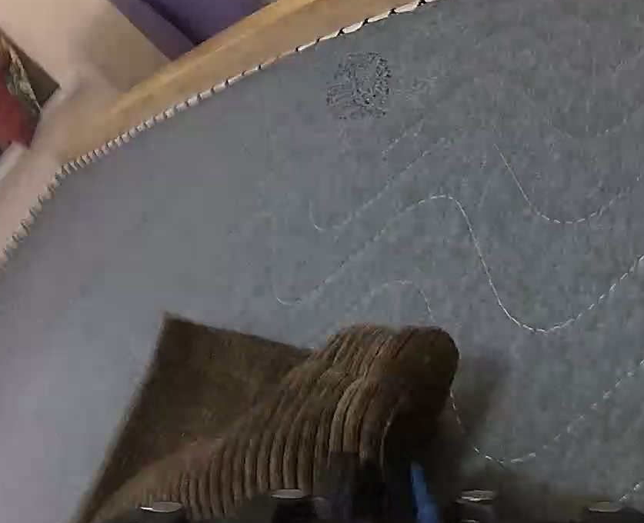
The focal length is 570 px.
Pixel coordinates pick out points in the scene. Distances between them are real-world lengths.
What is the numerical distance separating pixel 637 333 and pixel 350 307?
0.14 meters

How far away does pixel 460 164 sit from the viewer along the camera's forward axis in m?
0.29

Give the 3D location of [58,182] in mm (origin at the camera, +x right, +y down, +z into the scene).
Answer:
(-618, -199, 1261)

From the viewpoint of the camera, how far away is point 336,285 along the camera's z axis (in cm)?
29.6

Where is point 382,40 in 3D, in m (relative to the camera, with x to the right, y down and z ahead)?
(0.049, -0.196, 0.485)

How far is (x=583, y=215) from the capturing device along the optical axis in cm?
21.6

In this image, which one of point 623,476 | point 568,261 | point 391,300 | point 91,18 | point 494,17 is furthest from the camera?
point 91,18

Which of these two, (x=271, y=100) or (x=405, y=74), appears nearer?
(x=405, y=74)

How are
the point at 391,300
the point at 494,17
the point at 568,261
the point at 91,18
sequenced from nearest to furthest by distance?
the point at 568,261 < the point at 391,300 < the point at 494,17 < the point at 91,18

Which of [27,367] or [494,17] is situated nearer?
[494,17]

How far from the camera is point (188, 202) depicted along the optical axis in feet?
1.77

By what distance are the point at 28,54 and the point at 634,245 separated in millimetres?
1455

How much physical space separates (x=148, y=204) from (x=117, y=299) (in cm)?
15.0

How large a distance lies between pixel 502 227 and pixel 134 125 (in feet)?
2.83

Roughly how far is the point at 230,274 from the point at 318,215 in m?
0.08

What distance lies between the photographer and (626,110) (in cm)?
23.7

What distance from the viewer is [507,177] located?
0.26 m

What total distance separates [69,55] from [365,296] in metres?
1.35

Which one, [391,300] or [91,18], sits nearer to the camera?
[391,300]

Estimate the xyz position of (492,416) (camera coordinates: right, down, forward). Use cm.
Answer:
(5.8, 5.2, 18.7)

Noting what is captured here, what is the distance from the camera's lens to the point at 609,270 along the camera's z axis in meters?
0.19

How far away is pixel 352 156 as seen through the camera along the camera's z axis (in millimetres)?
377

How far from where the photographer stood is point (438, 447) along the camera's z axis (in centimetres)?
19.1
